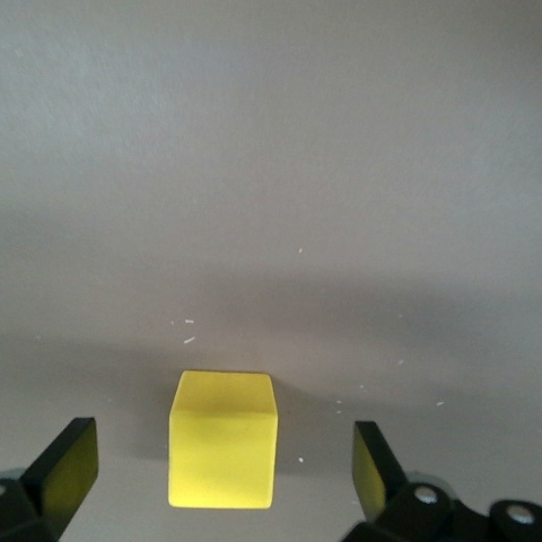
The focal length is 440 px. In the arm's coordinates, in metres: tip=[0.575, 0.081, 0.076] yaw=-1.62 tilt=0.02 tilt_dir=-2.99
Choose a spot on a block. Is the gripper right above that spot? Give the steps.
Block: pixel (225, 454)
Going straight down, the gripper lands at: (236, 359)
Error right in the image: about -0.004 m
Error up in the image: about -0.029 m
Image right, in the arm's axes = (cos(yaw), sin(yaw)) = (cos(-1.62), sin(-1.62)) = (-0.049, -0.999)
Image up, in the arm's axes = (-sin(yaw), cos(yaw)) = (0.999, -0.049)
Move = error right * image right + error up * image up = -0.004 * (-0.049, -0.999) + (-0.029) * (0.999, -0.049) = (-0.029, 0.005) m
Target = tip + move = (0.575, 0.081) + (-0.029, 0.005) = (0.546, 0.086) m
Distance to move = sqrt((-0.029)^2 + 0.005^2) = 0.029 m
Lined up (within 0.02 m)? 0.029 >= 0.02, so no
